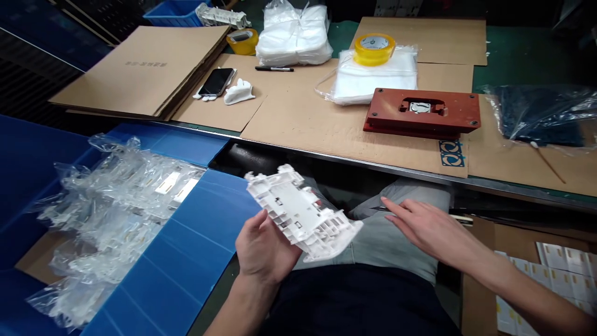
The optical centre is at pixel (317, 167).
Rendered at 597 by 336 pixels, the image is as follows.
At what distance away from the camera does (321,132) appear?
1.264 feet

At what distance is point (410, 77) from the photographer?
0.411 metres

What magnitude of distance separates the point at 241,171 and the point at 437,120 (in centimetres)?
113.0

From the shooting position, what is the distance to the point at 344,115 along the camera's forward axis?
1.309 feet

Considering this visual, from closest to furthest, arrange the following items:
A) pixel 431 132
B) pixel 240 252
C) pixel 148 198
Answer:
pixel 240 252 < pixel 431 132 < pixel 148 198

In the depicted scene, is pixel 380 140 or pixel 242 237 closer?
pixel 242 237

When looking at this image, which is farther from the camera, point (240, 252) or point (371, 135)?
point (371, 135)

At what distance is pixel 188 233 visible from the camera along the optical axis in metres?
0.345

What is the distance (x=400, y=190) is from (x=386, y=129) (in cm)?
25.1

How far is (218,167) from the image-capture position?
3.689 feet

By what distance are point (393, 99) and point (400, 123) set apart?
72 millimetres

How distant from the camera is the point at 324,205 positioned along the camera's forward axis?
0.563 meters

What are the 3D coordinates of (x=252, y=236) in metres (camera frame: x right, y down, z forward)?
(-0.081, 0.113, 0.186)

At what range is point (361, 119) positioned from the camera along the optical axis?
0.390 metres

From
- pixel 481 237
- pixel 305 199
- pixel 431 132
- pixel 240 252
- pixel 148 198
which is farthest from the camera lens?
pixel 481 237

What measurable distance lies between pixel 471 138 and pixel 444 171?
0.126 m

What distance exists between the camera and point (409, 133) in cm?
34.0

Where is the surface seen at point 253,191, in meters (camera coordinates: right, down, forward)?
(-0.095, 0.048, 0.221)

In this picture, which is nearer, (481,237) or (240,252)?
(240,252)

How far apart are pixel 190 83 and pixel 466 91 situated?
80.0cm

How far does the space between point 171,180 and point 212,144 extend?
0.207 m

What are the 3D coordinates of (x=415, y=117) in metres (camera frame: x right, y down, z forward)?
(0.201, -0.135, 0.308)

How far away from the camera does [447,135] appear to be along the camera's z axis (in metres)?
0.326
